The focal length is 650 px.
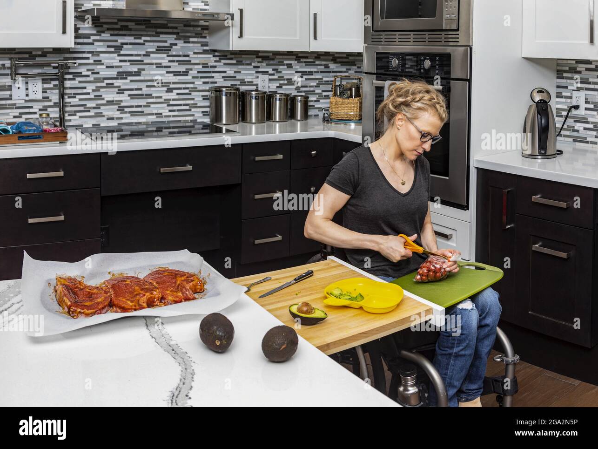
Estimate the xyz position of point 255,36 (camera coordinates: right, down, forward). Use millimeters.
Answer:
(-252, -1093, 3758)

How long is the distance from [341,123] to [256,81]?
62cm

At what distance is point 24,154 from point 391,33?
1.86 m

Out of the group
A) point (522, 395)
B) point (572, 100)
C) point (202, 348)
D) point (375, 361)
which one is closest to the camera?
point (202, 348)

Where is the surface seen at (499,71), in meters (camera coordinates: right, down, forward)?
(0.94, -0.71, 3.01)

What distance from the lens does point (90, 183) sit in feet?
10.2

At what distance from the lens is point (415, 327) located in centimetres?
186

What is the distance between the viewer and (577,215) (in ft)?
8.52

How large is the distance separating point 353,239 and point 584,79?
1.89 metres

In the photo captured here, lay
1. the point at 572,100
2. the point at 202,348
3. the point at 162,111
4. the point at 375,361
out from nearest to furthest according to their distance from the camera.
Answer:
the point at 202,348
the point at 375,361
the point at 572,100
the point at 162,111

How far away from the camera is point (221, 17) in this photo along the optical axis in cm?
354

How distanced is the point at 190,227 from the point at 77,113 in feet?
2.96

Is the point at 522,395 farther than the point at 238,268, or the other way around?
the point at 238,268

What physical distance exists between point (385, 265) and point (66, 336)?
1071mm

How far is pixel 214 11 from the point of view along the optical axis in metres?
3.81

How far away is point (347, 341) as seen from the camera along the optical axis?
1.39 meters

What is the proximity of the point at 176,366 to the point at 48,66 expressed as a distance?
277cm

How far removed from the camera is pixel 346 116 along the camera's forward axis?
4.04m

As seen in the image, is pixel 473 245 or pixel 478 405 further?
pixel 473 245

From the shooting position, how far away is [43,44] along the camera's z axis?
10.4 ft

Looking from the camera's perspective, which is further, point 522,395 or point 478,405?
point 522,395

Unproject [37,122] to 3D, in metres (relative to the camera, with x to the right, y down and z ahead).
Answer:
(-1.42, -0.55, 3.50)

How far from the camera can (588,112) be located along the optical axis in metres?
3.22
